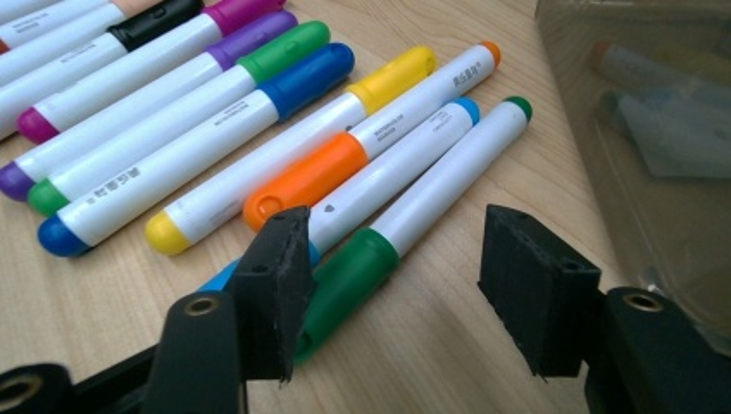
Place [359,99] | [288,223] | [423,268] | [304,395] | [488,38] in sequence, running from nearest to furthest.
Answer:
[288,223] < [304,395] < [423,268] < [359,99] < [488,38]

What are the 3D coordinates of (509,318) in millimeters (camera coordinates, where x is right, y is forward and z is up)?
(32, 84, -25)

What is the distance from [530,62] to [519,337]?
6.01 inches

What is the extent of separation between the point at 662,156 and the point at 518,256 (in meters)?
0.122

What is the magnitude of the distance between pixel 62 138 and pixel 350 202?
0.107m

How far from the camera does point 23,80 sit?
0.149m

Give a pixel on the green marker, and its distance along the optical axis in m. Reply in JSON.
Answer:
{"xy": [406, 233], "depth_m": 0.124}

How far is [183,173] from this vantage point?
13.4 centimetres

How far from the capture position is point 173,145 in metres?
0.136

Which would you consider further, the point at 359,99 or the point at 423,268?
the point at 359,99

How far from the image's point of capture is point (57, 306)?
0.118 m

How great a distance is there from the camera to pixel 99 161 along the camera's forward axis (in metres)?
0.131

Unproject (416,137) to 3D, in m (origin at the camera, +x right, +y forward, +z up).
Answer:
(0.020, 0.143, 0.027)

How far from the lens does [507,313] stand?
0.084m

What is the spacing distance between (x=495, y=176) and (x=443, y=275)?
48 millimetres

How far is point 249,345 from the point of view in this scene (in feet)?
0.226

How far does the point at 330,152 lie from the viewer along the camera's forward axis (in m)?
0.137

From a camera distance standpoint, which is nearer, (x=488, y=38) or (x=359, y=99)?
(x=359, y=99)
